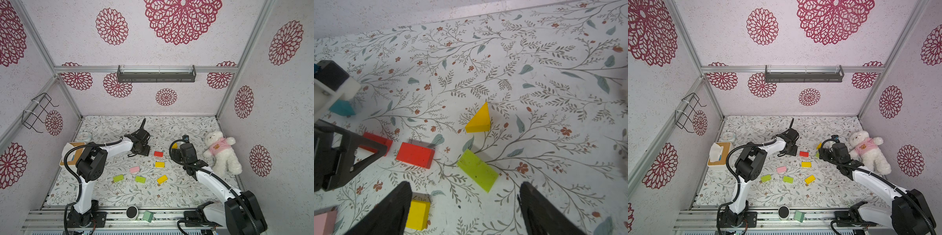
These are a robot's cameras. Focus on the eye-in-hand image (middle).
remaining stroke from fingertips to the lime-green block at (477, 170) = 81 millimeters
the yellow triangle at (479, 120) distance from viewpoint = 216 millimeters
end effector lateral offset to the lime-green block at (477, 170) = right: 17 millimeters
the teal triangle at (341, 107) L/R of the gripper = left
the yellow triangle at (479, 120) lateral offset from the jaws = right: 22 millimeters
